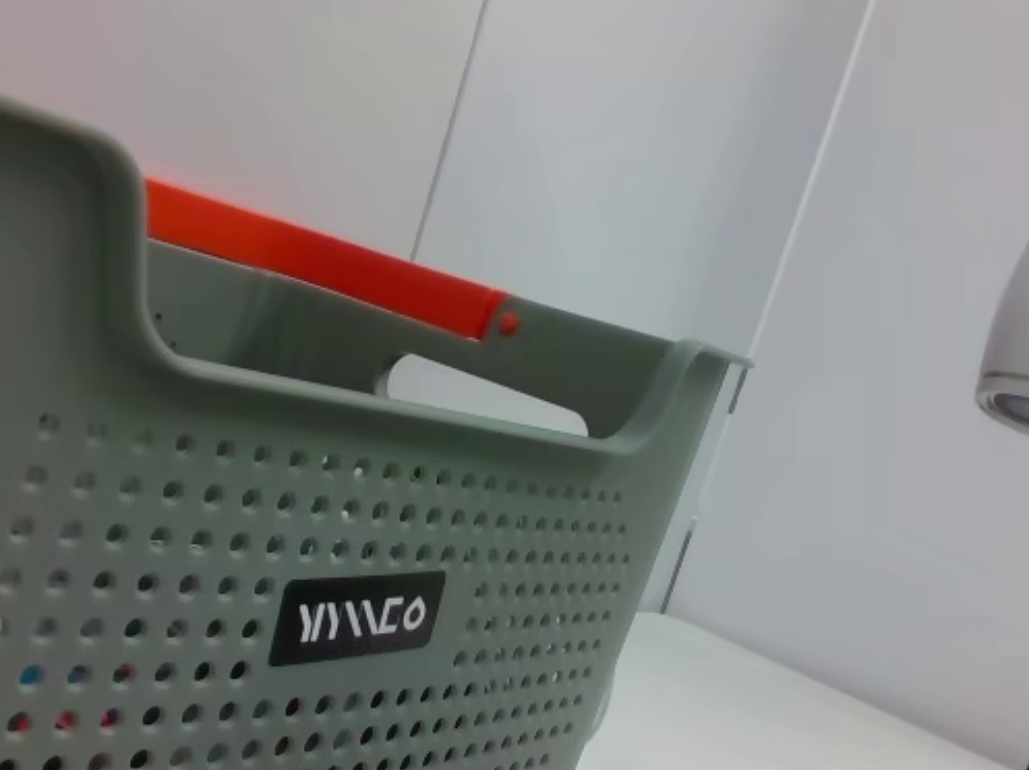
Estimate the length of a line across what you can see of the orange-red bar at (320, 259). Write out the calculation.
Real size ≈ 2.2 cm
Opposite edges: (312, 283), (328, 236)
Apparent size = √((328 - 312)² + (283 - 236)²) = 50 px
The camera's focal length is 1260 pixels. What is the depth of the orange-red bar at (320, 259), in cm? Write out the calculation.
Distance = focal length × real size / apparent size = 1260 × 2.2 / 50 = 55.4 cm
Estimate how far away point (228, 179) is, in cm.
54.7
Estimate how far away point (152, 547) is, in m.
0.261
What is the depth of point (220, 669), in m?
0.285
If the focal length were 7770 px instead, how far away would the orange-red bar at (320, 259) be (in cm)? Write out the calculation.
Distance = focal length × real size / apparent size = 7770 × 2.2 / 50 = 341.9 cm
